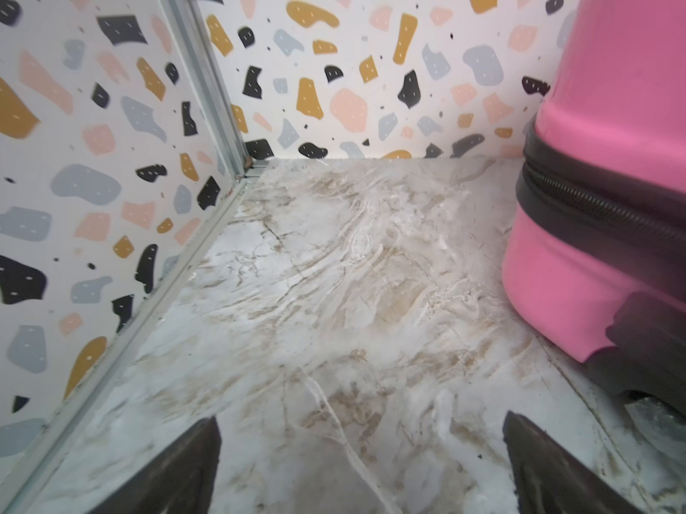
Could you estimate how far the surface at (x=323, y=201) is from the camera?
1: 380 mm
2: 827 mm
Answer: 1
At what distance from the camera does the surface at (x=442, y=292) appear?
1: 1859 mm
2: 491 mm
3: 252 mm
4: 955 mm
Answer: 3
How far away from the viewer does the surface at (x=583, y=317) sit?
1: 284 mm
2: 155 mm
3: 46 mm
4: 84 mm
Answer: 2
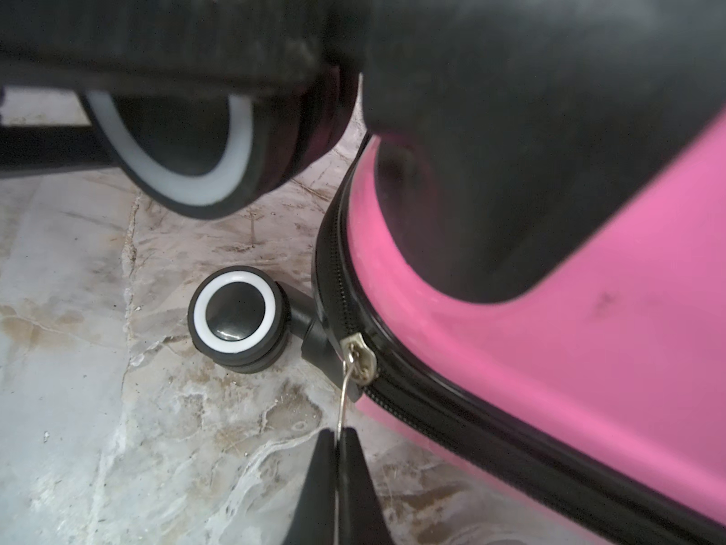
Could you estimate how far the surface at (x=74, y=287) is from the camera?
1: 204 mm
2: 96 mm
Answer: 1
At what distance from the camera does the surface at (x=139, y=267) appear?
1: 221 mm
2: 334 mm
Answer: 1
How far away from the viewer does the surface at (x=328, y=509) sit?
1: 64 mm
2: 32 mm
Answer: 1
